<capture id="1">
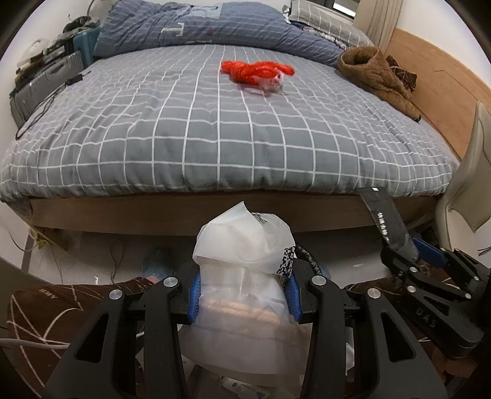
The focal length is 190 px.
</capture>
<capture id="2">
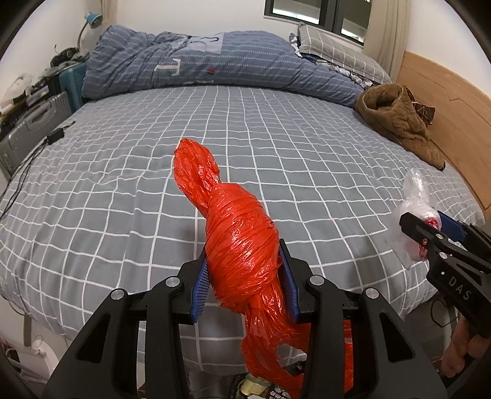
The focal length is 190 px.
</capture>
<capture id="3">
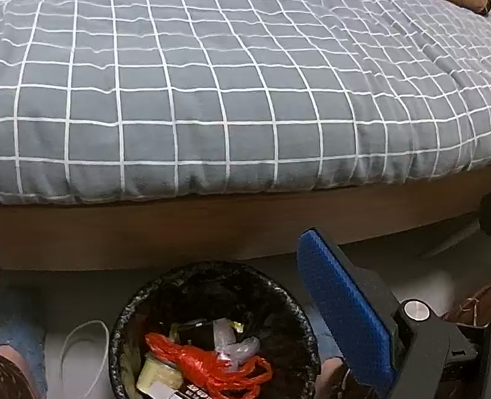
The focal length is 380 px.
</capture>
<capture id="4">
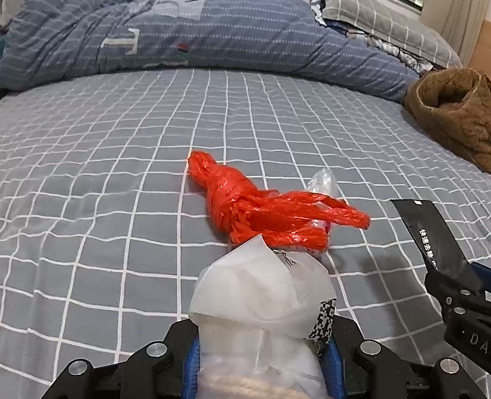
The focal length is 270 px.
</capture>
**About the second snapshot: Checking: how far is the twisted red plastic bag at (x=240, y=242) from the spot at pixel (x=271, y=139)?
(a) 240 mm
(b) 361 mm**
(b)

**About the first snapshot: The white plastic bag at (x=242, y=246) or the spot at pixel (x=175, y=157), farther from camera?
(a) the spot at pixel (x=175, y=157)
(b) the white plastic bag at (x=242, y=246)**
(a)

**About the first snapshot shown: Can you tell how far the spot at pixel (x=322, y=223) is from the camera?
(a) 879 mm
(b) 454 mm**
(b)

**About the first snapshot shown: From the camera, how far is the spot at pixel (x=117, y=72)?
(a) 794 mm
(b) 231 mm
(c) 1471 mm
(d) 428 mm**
(d)

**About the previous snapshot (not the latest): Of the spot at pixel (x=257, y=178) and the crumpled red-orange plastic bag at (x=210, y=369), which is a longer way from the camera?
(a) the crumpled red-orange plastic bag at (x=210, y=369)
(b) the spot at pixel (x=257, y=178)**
(a)

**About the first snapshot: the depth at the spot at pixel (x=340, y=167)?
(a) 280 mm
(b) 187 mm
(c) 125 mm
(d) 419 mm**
(a)

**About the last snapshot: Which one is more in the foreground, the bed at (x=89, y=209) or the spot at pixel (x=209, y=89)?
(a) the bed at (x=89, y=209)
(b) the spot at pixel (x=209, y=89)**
(a)

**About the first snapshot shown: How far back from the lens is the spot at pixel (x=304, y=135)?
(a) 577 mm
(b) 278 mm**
(b)

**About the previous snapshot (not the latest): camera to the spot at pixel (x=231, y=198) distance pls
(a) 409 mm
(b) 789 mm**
(a)

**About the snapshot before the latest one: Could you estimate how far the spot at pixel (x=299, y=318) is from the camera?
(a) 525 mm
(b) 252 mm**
(a)

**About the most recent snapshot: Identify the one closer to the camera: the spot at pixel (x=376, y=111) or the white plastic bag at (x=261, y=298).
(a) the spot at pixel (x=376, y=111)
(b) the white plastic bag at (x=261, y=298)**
(b)

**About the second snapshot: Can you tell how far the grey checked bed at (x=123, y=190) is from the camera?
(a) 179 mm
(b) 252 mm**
(b)

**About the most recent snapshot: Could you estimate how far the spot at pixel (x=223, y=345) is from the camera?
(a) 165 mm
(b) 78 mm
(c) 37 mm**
(b)

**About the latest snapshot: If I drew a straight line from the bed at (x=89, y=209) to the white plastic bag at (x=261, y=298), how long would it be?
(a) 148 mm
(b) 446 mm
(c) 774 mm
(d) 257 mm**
(d)

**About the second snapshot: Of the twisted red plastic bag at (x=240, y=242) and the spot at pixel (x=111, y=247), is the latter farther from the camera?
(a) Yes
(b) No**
(a)

